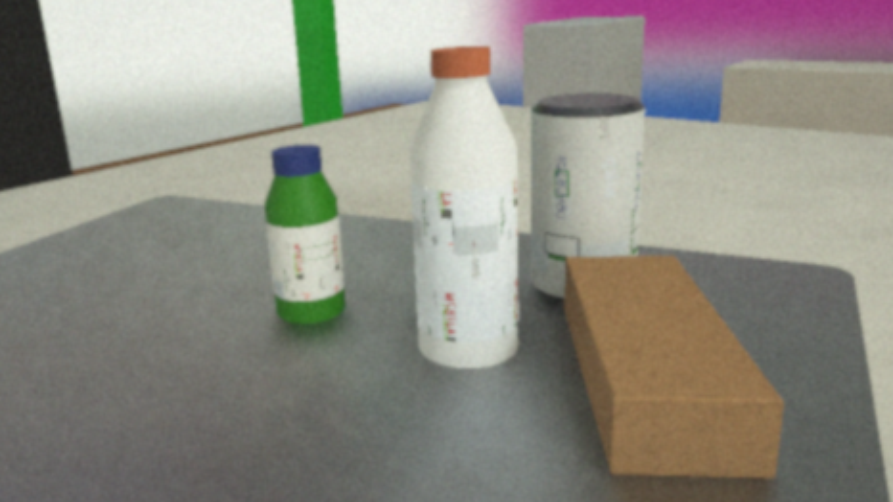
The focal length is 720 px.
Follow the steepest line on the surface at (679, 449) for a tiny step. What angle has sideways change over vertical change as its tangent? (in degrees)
0 degrees.

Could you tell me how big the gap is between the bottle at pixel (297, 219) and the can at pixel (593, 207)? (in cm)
12 centimeters.

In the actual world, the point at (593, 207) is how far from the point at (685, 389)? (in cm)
16 centimeters.

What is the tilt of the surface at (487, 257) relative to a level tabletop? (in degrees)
90 degrees.

